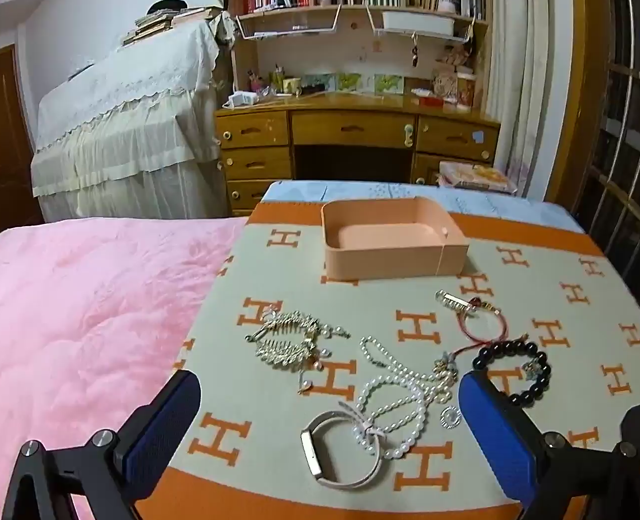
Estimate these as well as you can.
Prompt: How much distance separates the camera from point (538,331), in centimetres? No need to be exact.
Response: 29

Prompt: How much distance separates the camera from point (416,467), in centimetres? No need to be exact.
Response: 19

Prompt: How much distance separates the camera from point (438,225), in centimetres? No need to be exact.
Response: 43

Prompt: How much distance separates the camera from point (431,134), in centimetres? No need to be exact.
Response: 108

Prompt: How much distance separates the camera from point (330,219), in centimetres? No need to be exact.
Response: 46

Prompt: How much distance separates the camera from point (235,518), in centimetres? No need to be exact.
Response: 16

